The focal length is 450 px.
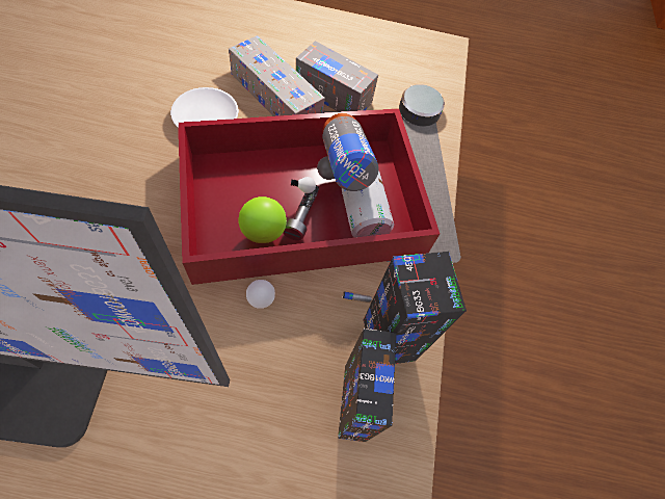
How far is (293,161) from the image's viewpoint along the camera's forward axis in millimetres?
820

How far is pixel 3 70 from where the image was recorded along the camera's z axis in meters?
0.860

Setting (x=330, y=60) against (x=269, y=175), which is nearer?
(x=269, y=175)

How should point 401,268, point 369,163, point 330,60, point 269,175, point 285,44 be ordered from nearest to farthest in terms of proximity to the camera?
1. point 401,268
2. point 369,163
3. point 269,175
4. point 330,60
5. point 285,44

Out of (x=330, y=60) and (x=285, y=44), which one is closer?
(x=330, y=60)

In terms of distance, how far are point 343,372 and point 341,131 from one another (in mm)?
361

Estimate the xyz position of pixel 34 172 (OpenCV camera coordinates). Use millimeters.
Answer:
(-500, -130, 761)

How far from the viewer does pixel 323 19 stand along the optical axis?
3.352 ft

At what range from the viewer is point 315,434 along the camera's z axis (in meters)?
0.611

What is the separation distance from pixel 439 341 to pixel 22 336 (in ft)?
1.729

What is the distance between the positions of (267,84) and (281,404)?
0.551 meters

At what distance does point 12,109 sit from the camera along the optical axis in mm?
818

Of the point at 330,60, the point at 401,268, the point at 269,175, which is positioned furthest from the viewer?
the point at 330,60

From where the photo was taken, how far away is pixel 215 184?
2.561 ft

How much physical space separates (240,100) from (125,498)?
0.683 m

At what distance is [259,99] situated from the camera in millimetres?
876

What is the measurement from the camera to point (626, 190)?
5.591 ft

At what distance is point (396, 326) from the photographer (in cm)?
51.7

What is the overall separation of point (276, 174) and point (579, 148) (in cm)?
147.6

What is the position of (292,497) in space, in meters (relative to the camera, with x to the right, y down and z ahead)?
(-0.051, 0.313, 0.573)

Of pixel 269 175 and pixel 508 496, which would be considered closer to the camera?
pixel 269 175

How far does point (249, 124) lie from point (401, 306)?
0.441 meters

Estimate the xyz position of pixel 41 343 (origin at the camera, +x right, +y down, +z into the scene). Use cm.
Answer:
(-27.8, 9.0, 43.3)
